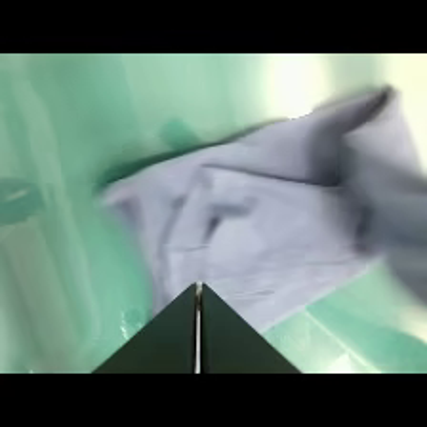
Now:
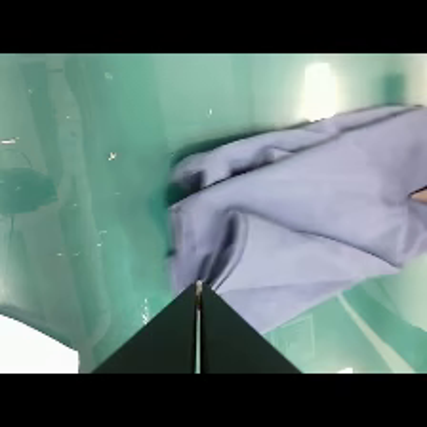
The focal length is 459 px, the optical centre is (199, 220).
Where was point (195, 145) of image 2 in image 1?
[121, 168]
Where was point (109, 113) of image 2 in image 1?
[19, 142]
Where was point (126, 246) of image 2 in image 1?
[53, 283]
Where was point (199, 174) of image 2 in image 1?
[125, 200]
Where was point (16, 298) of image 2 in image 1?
out of view
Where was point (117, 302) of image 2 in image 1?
[49, 343]
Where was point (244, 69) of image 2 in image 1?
[169, 81]
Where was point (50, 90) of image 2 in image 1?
out of view
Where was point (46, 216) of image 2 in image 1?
out of view
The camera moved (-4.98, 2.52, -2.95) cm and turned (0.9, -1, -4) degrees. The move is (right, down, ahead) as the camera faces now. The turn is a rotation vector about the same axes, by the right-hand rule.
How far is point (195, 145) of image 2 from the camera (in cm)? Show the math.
In image 1: (121, 168)
Lens distortion: small
With the camera's turn undone = (121, 168) rotated by (-0.9, 1, 4) degrees = (133, 170)
Disparity in x = 133 − 195 = -62 px
Pixels from centre = 133 − 199 = -66 px
Depth = (focal length × move right − pixels from centre × move ahead) ÷ disparity = (459 × (-4.98) − (-66) × (-2.95)) ÷ (-62) = (-2285.82 − 194.7) ÷ (-62) = -2480.52 ÷ (-62) = 40.0 cm
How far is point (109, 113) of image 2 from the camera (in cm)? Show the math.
In image 1: (19, 142)
Lens distortion: small
With the camera's turn undone = (19, 142) rotated by (-0.9, 1, 4) degrees = (34, 138)
Disparity in x = 34 − 109 = -75 px
Pixels from centre = 34 − 199 = -165 px
Depth = (focal length × move right − pixels from centre × move ahead) ÷ disparity = (459 × (-4.98) − (-165) × (-2.95)) ÷ (-75) = (-2285.82 − 486.75) ÷ (-75) = -2772.57 ÷ (-75) = 37.0 cm
